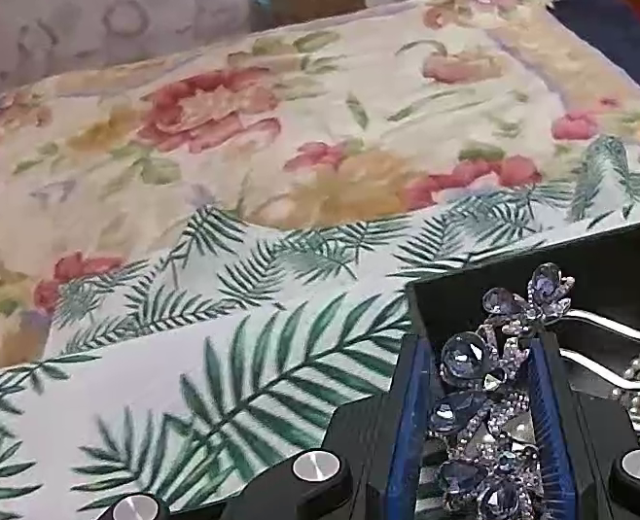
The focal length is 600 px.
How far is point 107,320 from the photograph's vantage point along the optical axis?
0.65 meters

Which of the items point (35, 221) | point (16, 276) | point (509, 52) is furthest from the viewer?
point (509, 52)

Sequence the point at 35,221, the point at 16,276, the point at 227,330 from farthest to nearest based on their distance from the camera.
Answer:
the point at 35,221 → the point at 16,276 → the point at 227,330

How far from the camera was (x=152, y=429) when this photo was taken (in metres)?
0.23

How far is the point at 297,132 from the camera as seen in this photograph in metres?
0.93

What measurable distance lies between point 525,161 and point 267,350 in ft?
1.97

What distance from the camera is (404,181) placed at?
2.527 ft

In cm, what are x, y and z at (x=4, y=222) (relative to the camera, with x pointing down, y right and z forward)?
(-4.5, -50.8, 85.5)

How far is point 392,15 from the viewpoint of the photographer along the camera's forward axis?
1.20 m

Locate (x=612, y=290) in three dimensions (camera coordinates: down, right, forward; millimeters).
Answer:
(12, 102, 193)

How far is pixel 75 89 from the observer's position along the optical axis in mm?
1180

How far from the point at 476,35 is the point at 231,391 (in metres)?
1.03

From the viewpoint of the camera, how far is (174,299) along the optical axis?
0.65 metres

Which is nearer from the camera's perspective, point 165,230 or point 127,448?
point 127,448

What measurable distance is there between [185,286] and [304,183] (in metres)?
0.24

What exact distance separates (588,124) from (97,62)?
1660 mm

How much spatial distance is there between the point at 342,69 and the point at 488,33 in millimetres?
302

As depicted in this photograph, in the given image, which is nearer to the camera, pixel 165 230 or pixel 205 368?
pixel 205 368

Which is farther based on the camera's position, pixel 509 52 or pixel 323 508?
pixel 509 52

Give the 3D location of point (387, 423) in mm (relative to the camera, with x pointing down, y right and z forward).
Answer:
(27, 10, 96)

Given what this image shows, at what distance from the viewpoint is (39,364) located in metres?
0.28

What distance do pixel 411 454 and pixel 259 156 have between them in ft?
2.73

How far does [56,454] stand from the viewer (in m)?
0.23
